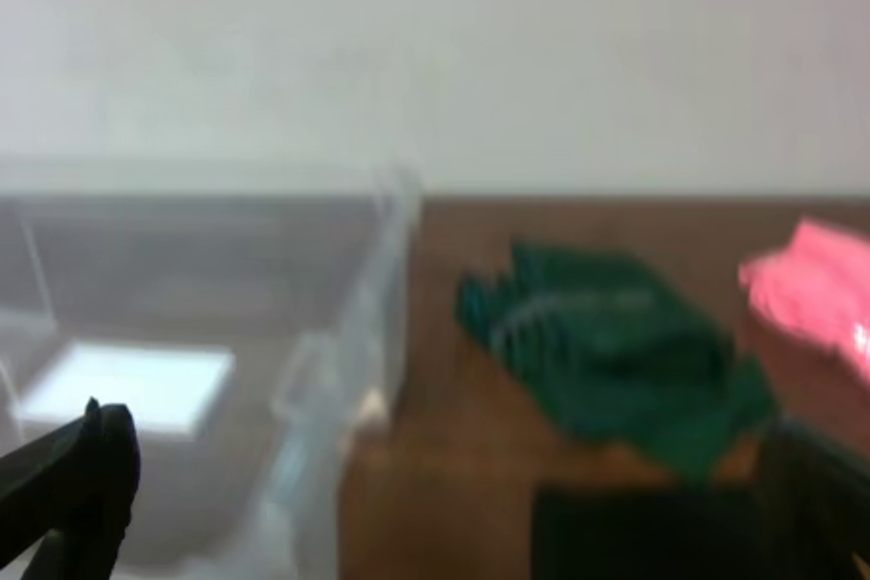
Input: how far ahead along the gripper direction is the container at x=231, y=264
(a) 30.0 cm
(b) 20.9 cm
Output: a
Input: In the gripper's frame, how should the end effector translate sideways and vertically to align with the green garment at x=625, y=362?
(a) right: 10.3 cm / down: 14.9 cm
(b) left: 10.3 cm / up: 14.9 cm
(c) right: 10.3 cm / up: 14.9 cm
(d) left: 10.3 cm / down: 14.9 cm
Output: a
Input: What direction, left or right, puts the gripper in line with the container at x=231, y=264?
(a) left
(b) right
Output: a
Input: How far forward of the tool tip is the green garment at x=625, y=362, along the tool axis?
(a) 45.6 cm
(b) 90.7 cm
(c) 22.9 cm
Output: c
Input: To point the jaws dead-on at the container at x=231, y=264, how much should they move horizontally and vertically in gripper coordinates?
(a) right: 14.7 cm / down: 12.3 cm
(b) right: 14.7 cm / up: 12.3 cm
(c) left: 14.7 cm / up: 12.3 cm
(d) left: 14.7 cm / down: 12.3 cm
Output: d
